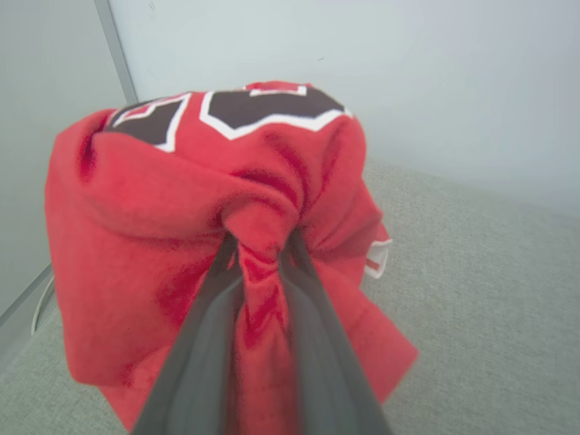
Question: How much farther away does the surface at (519, 311) sit than the surface at (40, 423)? Reply in plain English.
Answer: Seen from the camera, the surface at (519, 311) lies further off than the surface at (40, 423) by about 5.7 centimeters.

Question: Give me the range from the camera to the surface at (229, 70). Reply in plain English.
Answer: The distance between the lens and the surface at (229, 70) is 52.6 centimeters.

Question: Distance of the surface at (405, 393) from the lens? Reply in plain English.
Answer: Relative to the camera, the surface at (405, 393) sits at a depth of 19.2 centimeters.

Question: Could you estimate how far the surface at (441, 278) is from the camera? Reply in plain English.
Answer: The surface at (441, 278) sits 24.8 centimeters from the camera.

Question: distance camera the surface at (579, 22)
Reply in plain English.
Answer: The z-distance from the camera to the surface at (579, 22) is 30.8 centimeters.

Question: Camera distance of the surface at (451, 122)? Reply in plain English.
Answer: From the viewpoint of this photo, the surface at (451, 122) is 43.2 centimeters away.

Question: how far is it the surface at (441, 278) to the surface at (405, 393)
Reply in plain English.
Answer: The real-world distance between the surface at (441, 278) and the surface at (405, 393) is approximately 9.7 centimeters.

Question: how far the surface at (40, 423) from the surface at (519, 311)
Reply in plain English.
Answer: distance from the surface at (40, 423) to the surface at (519, 311) is roughly 34.2 centimeters

